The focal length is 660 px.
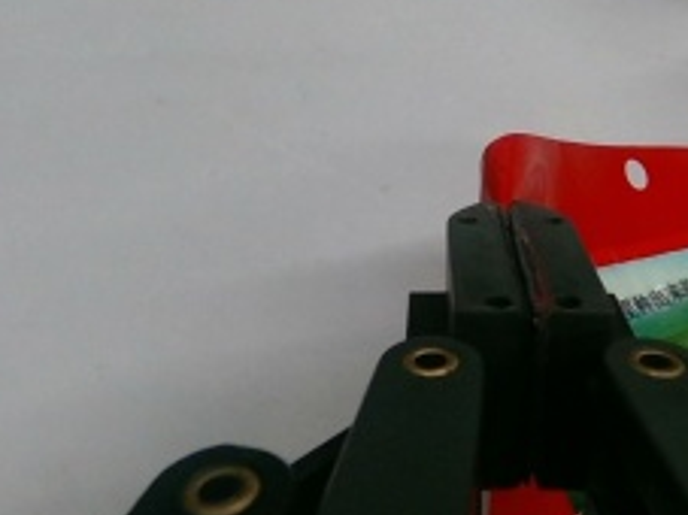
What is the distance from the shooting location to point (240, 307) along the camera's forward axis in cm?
17.6

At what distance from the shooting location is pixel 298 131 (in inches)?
8.75

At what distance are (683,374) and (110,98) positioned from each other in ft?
0.67

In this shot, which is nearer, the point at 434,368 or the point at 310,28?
the point at 434,368

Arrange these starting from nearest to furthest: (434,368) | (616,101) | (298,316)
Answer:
(434,368) → (298,316) → (616,101)

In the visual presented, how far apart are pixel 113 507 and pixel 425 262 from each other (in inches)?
3.81

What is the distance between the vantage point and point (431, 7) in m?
0.28

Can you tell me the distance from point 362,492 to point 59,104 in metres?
0.20

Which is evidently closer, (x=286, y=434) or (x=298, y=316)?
(x=286, y=434)

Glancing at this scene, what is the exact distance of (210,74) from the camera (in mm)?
239

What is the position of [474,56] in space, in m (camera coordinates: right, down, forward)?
(0.053, -0.082, 0.258)

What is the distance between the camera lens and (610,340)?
0.08m

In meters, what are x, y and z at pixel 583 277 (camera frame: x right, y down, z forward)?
(0.032, 0.003, 0.084)

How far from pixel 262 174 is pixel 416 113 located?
0.06 m

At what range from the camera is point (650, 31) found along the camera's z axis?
0.931 ft

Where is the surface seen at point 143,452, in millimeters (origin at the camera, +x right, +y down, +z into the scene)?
(-42, 42, 151)

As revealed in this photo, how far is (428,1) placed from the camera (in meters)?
0.28

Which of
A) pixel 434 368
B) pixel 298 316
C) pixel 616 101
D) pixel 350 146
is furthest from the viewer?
pixel 616 101

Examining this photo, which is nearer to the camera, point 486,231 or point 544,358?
point 544,358

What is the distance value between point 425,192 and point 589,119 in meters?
0.08

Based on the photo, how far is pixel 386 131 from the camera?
0.740 feet

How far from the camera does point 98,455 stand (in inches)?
5.91

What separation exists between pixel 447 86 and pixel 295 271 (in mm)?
104
